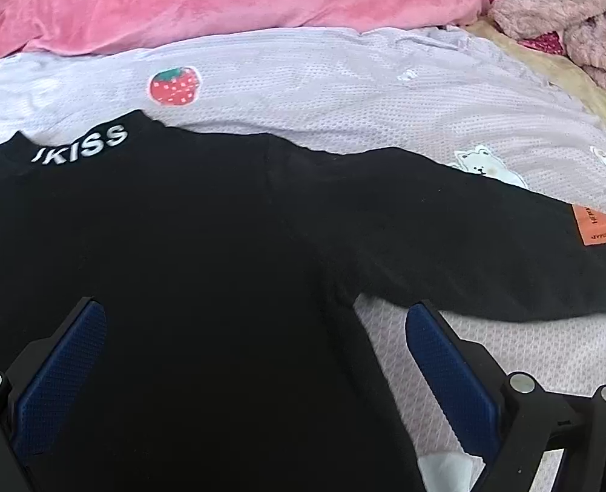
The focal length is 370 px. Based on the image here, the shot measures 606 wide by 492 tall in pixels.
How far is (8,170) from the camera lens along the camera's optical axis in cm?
24.9

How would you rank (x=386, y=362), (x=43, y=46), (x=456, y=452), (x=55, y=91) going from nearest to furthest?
(x=456, y=452)
(x=386, y=362)
(x=55, y=91)
(x=43, y=46)

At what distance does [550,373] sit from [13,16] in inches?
33.95

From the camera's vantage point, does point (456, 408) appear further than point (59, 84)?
No

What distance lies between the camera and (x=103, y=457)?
13.6cm

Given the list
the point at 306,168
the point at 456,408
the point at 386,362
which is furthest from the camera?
the point at 306,168

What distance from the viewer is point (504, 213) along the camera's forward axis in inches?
10.11

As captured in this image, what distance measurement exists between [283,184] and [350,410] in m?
0.16

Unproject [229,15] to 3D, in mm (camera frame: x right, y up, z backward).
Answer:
(-91, 301, -413)

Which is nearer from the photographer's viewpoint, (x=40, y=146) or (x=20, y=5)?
(x=40, y=146)

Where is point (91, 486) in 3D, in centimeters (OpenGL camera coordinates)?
(-9.1, -11.7, -12.5)

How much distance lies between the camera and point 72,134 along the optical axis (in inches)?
11.83

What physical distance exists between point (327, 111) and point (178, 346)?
0.25 meters

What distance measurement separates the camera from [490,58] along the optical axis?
47.3cm

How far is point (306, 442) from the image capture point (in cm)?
15.4

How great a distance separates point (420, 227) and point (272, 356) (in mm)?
130

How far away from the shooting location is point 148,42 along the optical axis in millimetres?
413

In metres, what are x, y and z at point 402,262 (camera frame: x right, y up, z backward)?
(0.059, -0.010, -0.214)

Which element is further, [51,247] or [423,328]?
[51,247]

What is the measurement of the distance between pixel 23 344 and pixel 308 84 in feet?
1.15

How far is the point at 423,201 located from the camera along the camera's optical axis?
259 mm

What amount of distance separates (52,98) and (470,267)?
1.508 ft

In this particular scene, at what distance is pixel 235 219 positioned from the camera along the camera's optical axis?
0.774ft
